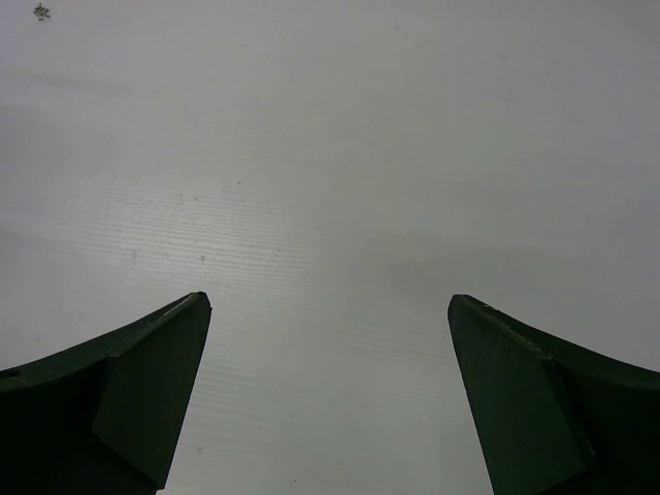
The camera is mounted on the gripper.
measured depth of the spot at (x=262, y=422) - 268 mm
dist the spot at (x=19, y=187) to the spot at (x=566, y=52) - 488 mm
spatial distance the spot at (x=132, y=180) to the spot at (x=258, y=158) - 103 mm
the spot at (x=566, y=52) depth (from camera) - 369 mm
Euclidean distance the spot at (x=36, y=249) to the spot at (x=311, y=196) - 214 mm
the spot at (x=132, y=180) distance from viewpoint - 326 mm
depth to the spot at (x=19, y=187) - 323 mm
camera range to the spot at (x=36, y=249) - 307 mm
